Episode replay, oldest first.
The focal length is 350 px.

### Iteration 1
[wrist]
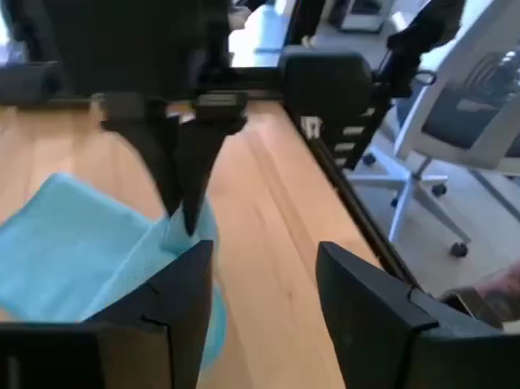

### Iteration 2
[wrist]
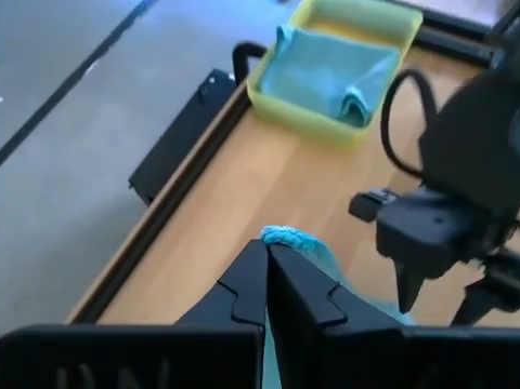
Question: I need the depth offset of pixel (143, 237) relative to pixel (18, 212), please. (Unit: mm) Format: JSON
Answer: {"value_mm": -957}

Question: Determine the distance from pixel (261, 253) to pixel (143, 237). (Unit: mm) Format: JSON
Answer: {"value_mm": 405}

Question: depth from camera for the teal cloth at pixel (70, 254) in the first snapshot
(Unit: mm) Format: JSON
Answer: {"value_mm": 334}

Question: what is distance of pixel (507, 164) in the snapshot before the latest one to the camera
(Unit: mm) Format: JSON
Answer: {"value_mm": 1219}

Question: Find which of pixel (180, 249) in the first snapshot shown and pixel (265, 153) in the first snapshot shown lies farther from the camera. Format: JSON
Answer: {"value": "pixel (265, 153) in the first snapshot shown"}

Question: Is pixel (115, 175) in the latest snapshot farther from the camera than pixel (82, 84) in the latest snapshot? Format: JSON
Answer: {"value": false}

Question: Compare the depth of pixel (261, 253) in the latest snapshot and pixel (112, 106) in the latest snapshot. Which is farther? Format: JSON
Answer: {"value": "pixel (112, 106) in the latest snapshot"}

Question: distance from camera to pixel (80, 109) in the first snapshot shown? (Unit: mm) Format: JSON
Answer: {"value_mm": 488}

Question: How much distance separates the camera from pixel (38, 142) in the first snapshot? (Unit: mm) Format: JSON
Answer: {"value_mm": 426}

